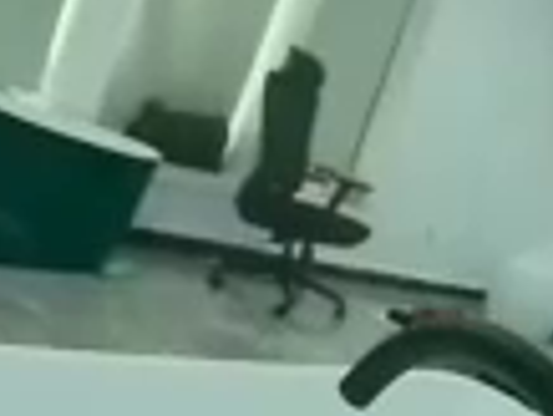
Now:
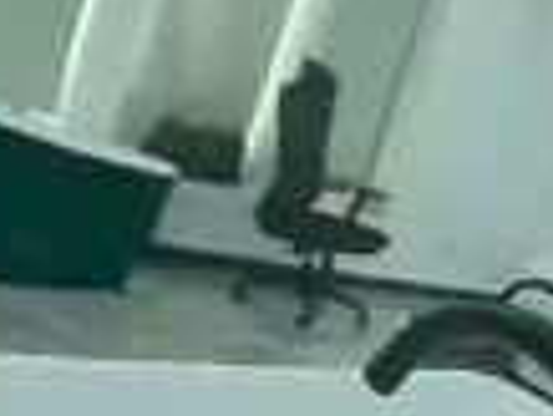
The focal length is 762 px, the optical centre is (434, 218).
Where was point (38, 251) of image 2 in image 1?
[17, 231]
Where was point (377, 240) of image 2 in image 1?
[358, 232]
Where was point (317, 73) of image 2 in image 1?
[303, 62]
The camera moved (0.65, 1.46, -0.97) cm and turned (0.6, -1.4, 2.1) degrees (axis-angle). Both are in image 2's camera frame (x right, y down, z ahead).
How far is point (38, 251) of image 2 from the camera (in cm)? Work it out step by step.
Same point in image 1: (17, 231)
Lens distortion: too large to triangulate
Estimated depth ≈ 303.8 cm
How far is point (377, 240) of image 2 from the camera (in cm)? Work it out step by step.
Same point in image 1: (358, 232)
Lens distortion: small
Corrected for the turn = (358, 232) rotated by (-0.6, 1.4, -2.1) degrees = (377, 242)
Shift in y = 242 - 240 = 2 px, too small to triangulate
Estimated depth ≈ 419.6 cm
